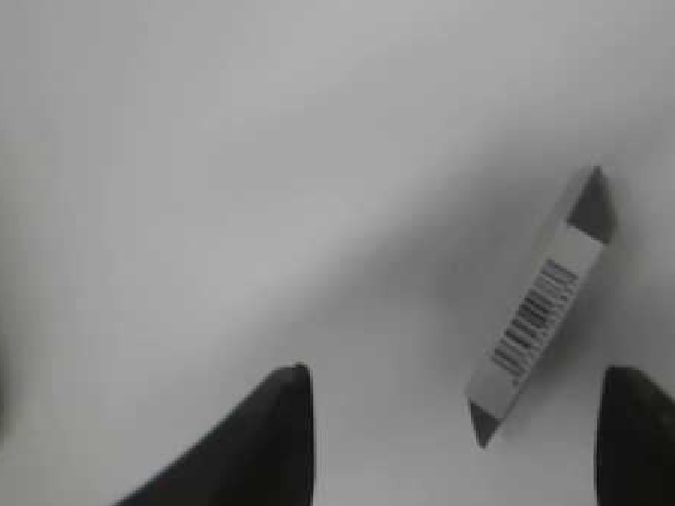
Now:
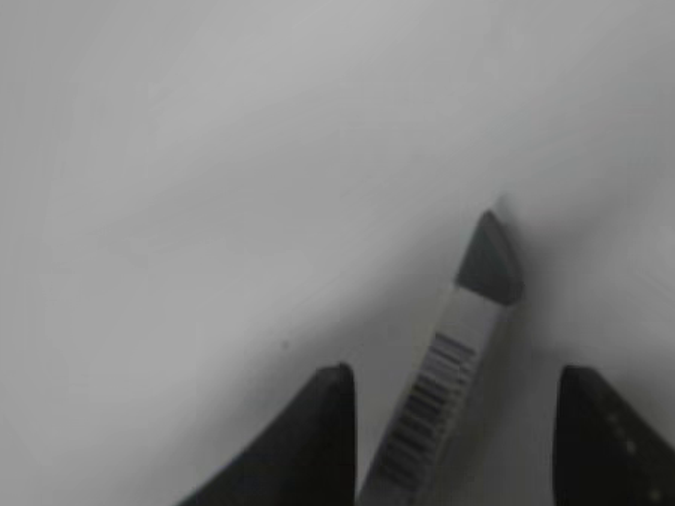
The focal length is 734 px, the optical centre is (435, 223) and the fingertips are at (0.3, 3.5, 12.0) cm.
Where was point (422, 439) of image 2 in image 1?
[529, 339]
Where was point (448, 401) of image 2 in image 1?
[552, 313]
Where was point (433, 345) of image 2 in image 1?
[543, 268]
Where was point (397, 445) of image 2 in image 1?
[507, 341]
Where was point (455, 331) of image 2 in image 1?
[562, 260]
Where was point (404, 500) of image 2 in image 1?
[510, 381]
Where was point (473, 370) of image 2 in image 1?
[576, 290]
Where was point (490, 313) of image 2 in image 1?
[593, 249]
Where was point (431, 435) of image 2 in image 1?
[536, 337]
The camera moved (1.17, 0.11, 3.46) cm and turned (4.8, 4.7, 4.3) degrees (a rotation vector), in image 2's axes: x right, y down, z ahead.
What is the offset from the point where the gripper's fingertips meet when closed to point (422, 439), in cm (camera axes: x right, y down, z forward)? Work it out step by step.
In image 1: (529, 339)
Lens distortion: small
Corrected for the turn = (529, 339) rotated by (-4.8, -4.7, -4.3) degrees = (480, 397)
Disparity in x = 480 - 422 = 58 px
Pixels from centre = 480 - 435 = 45 px
Depth = (focal length × move right - pixels from centre × move ahead) / disparity = (734 × 1.17 - 45 × 3.46) / 58 = (858.78 - 155.7) / 58 = 703.08 / 58 = 12.1 cm
Right of the camera = (x - centre x) × depth / focal length = (422 - 435) × 12.1 / 734 = -0.2 cm
Down from the camera = (y - centre y) × depth / focal length = (439 - 223) × 12.1 / 734 = 3.6 cm
From the fingertips = (right, down, depth) - fingertips = (-0.2, 3.6, 12.1) - (0.3, 3.5, 12.0) = (-0.5, 0.1, 0.1) cm
Between the fingers? yes
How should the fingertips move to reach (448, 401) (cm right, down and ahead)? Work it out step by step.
In image 1: (552, 313)
Lens distortion: small
Corrected for the turn = (552, 313) rotated by (-4.8, -4.7, -4.3) degrees = (501, 368)
Disparity in x = 501 - 448 = 53 px
Pixels from centre = 501 - 435 = 66 px
Depth = (focal length × move right - pixels from centre × move ahead) / disparity = (734 × 1.17 - 66 × 3.46) / 53 = (858.78 - 228.36) / 53 = 630.42 / 53 = 11.9 cm
Right of the camera = (x - centre x) × depth / focal length = (448 - 435) × 11.9 / 734 = 0.2 cm
Down from the camera = (y - centre y) × depth / focal length = (401 - 223) × 11.9 / 734 = 2.9 cm
From the fingertips = (right, down, depth) - fingertips = (0.2, 2.9, 11.9) - (0.3, 3.5, 12.0) = (-0.1, -0.6, -0.1) cm
Between the fingers? yes
